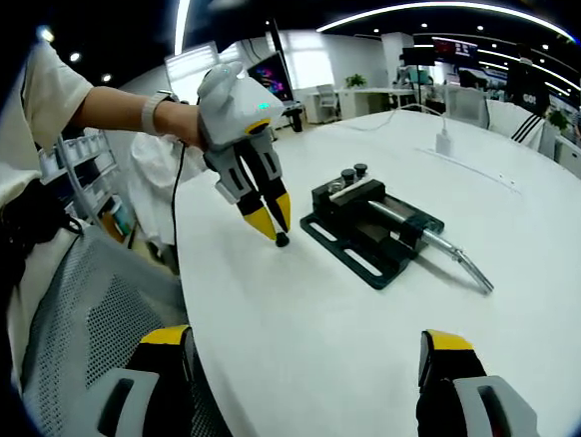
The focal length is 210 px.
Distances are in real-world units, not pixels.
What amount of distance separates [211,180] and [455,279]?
59.2 centimetres

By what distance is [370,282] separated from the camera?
190 millimetres

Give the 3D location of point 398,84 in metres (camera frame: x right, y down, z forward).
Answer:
(2.131, -2.775, 3.257)

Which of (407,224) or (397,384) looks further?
(407,224)

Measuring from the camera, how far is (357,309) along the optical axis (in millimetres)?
173

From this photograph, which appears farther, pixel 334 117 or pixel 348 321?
pixel 334 117

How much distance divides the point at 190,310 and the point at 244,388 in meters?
0.12

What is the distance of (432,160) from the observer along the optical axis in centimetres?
38.9

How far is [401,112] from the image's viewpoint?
2.980 ft

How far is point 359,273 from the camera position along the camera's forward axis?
7.98 inches

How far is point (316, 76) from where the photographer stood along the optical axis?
14.009 feet

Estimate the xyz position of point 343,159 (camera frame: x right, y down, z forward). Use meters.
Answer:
(0.122, -0.138, 0.466)

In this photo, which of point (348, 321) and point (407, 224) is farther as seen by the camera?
point (407, 224)

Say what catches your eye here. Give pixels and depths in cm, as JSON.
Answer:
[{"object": "vise", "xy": [367, 221], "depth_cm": 23.2}]

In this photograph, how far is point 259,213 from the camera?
0.791 feet

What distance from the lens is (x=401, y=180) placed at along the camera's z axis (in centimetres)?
34.1

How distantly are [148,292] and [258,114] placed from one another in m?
0.24

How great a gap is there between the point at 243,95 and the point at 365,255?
20.2cm
